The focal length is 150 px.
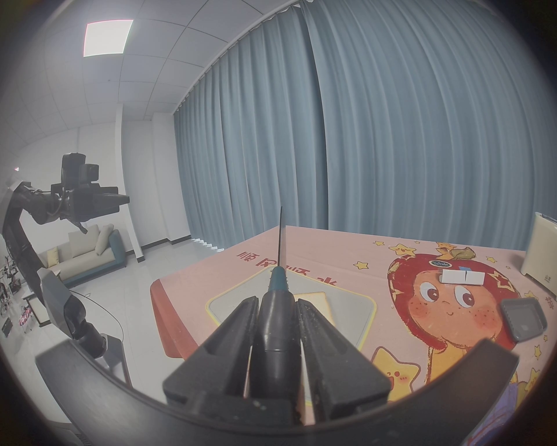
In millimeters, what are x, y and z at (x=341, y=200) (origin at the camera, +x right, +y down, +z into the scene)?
(443, -154, 1003)

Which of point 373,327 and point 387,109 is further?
point 387,109

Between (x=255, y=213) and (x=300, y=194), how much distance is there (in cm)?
61.2

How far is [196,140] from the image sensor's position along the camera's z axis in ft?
6.697

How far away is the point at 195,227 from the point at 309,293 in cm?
306.7

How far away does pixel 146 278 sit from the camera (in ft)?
5.320

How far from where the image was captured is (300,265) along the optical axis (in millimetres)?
369

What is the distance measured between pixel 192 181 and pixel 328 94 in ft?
8.114

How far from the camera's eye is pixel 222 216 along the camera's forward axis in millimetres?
2015

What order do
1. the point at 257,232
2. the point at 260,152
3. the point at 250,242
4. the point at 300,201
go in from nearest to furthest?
the point at 250,242, the point at 300,201, the point at 260,152, the point at 257,232

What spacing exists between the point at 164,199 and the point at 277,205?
2704 millimetres

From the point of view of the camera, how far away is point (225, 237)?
2111 millimetres

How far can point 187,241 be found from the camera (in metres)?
3.011

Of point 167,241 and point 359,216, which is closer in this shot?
point 359,216

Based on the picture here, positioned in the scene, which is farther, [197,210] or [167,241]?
[167,241]

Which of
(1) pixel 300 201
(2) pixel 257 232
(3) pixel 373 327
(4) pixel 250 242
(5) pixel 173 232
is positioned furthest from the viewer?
(5) pixel 173 232

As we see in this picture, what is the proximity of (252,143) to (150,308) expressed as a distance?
197.3cm

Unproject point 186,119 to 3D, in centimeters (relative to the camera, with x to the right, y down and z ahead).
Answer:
(-166.8, -187.8, 214.3)

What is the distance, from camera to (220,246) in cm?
231.5

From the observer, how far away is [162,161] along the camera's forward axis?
2.528 m

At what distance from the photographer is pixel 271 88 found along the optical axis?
1055 mm

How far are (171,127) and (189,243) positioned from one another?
2.575 meters

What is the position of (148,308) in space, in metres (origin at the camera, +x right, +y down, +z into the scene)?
(-1.299, 0.865, 1.094)
